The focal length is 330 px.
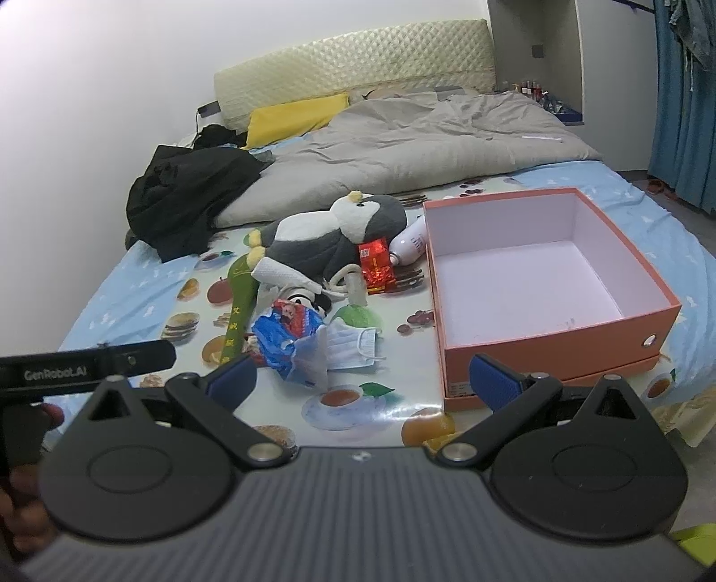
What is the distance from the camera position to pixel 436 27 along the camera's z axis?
5.186 ft

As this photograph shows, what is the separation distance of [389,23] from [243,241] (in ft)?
5.801

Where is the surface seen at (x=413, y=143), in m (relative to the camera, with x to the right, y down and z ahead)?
(0.146, -0.396, 0.922)

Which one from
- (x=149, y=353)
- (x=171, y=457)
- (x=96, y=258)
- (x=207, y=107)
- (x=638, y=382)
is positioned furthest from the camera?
(x=207, y=107)

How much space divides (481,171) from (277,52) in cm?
167.6

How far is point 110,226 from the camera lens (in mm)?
1382

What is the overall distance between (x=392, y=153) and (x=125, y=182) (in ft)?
5.263

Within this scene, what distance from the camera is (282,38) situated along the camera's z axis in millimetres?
1692

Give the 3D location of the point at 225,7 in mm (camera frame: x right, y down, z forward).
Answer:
(-916, -1789, 1513)

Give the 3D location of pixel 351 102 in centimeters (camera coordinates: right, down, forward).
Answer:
(-7.7, -109.2, 188.0)

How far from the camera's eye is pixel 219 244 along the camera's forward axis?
0.861 meters

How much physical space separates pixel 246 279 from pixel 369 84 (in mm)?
1721

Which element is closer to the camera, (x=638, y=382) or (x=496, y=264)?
(x=638, y=382)

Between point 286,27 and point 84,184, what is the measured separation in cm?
152.1

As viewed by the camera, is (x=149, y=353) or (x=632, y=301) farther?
(x=632, y=301)

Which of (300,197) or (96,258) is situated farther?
(96,258)

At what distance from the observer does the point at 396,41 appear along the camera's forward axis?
5.436 feet

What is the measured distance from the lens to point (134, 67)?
59.46 inches

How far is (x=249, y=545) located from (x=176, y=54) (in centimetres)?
262.4

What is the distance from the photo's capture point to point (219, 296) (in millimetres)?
678

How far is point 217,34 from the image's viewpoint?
162.3cm

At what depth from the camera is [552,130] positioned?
103.0 centimetres

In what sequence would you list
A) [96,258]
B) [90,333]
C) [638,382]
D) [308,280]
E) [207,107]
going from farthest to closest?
[207,107] > [96,258] > [90,333] > [308,280] > [638,382]
